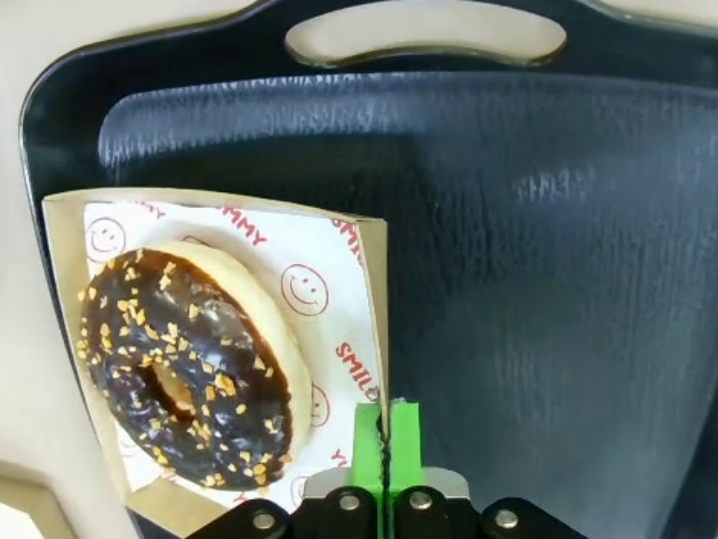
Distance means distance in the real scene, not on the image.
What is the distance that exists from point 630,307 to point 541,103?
0.084 metres

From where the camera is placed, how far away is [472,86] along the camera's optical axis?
0.559ft

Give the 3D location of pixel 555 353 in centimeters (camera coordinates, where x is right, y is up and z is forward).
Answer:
(7.5, -3.2, 20.2)

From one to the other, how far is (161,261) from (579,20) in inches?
5.55

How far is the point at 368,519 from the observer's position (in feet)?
0.332

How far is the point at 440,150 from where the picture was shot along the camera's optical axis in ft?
0.590

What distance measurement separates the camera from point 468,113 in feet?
0.571

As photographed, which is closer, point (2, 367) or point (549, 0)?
point (549, 0)

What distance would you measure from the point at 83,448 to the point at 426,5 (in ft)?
0.891

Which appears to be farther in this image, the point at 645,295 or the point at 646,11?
the point at 645,295

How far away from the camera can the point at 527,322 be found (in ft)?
0.652

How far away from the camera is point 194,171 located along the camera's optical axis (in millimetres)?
194

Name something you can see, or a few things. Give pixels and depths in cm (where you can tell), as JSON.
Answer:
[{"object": "black tray", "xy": [619, 290], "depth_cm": 18.9}, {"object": "paper box", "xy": [352, 252]}]

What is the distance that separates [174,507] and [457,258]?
15.6cm

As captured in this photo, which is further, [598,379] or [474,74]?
[598,379]

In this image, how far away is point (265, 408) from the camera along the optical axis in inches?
6.43

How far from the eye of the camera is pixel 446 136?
0.178 metres

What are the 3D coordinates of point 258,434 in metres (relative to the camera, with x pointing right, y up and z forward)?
(-0.032, -0.052, 0.168)
